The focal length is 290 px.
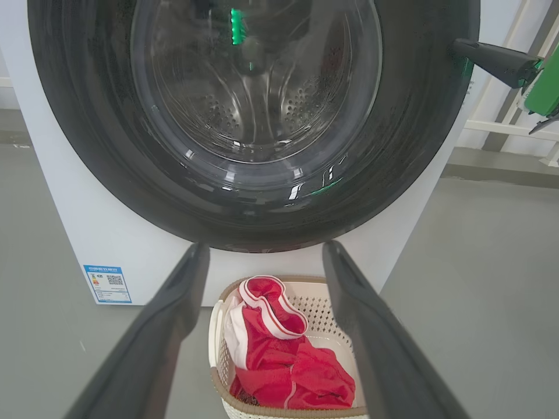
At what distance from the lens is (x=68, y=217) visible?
16.78 inches

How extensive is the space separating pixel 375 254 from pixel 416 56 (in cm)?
33.6

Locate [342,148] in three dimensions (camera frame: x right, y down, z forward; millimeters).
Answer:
(90, -86, 407)

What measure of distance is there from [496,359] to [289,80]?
68.4cm

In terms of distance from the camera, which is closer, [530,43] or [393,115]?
[393,115]

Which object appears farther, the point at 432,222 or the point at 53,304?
the point at 432,222

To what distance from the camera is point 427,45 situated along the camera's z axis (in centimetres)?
29.3

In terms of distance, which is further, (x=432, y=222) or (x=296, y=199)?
(x=432, y=222)

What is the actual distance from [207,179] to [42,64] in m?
0.230

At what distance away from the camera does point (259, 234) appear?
0.423 metres

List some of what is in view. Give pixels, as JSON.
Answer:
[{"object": "white railing", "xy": [509, 124]}]

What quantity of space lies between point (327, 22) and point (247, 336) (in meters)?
0.446

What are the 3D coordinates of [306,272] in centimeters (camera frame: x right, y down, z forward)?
(5.0, 11.9, 54.1)

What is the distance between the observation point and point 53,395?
0.436 metres

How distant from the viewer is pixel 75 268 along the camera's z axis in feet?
2.083

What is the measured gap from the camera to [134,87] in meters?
0.332

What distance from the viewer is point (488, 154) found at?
147.0 centimetres

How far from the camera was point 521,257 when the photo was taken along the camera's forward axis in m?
0.893
